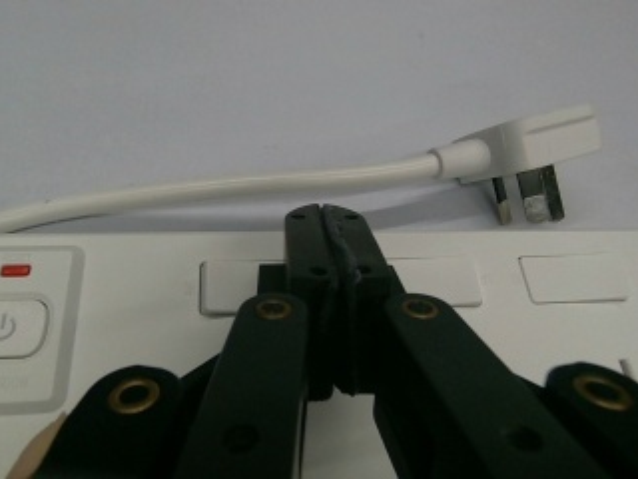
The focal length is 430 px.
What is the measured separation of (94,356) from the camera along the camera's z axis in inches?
3.71

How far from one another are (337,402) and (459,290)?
4.7 cm

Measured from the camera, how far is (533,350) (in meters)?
0.115

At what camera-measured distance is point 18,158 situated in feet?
0.455

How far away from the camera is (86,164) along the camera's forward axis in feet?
0.468

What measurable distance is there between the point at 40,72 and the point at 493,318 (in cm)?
17.6

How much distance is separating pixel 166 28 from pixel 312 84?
0.065 m

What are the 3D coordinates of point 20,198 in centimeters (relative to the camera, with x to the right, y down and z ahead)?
(-9.7, -1.3, 13.4)

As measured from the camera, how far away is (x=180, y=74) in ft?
0.541

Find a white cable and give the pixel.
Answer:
(170, 194)

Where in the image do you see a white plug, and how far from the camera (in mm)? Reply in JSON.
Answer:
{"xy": [533, 150], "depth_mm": 134}

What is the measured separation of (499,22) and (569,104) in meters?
0.052

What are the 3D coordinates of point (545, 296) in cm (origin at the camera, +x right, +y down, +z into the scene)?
(6.1, 1.6, 12.2)

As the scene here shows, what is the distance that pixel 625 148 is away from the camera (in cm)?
18.8

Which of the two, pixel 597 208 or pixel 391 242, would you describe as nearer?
pixel 391 242

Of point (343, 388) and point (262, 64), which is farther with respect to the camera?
point (262, 64)

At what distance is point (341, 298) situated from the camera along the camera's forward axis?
8.2 cm

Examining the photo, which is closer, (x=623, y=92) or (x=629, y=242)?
(x=629, y=242)

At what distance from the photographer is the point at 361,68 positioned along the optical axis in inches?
7.18
